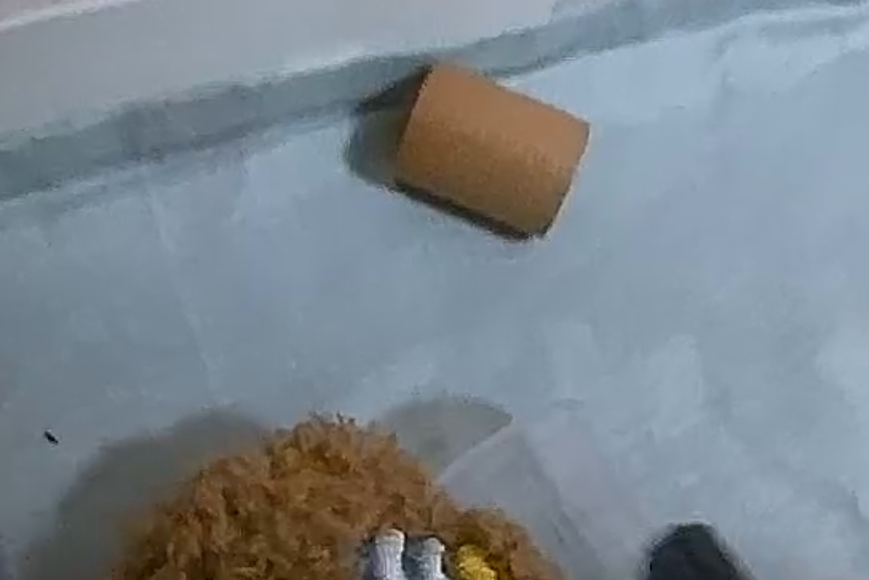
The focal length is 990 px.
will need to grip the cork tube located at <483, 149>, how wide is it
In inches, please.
Roughly 1.2in.
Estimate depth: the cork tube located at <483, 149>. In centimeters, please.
Roughly 16.2cm.
